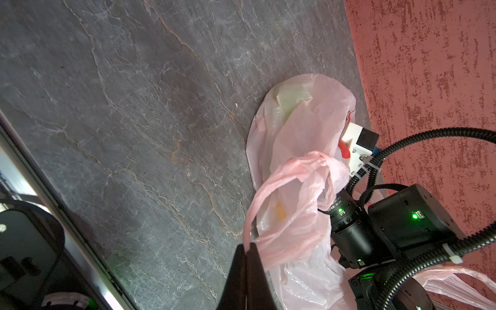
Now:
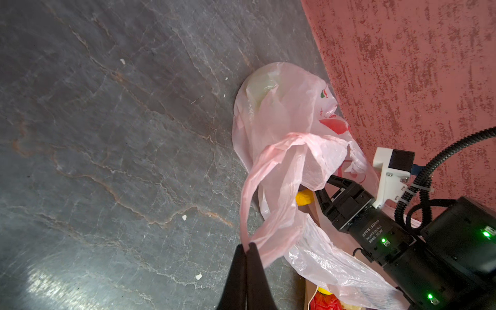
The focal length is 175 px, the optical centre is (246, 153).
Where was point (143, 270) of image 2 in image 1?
[216, 270]
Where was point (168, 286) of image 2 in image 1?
hidden
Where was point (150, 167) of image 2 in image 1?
[237, 187]
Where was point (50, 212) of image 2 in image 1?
[177, 206]
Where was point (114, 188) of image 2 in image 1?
[213, 197]
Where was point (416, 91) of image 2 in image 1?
[463, 167]
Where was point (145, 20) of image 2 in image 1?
[254, 77]
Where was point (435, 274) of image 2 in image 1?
moved
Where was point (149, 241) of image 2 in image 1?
[225, 247]
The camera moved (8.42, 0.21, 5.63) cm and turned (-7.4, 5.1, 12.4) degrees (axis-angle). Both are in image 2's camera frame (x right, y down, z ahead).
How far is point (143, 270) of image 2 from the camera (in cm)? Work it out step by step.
In image 1: (216, 270)
Lens distortion: small, but non-square pixels can throw off triangulation
Estimated depth ≈ 19.8 cm
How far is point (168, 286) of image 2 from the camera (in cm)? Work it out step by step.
In image 1: hidden, so can't triangulate
Estimated depth ≈ 21.3 cm
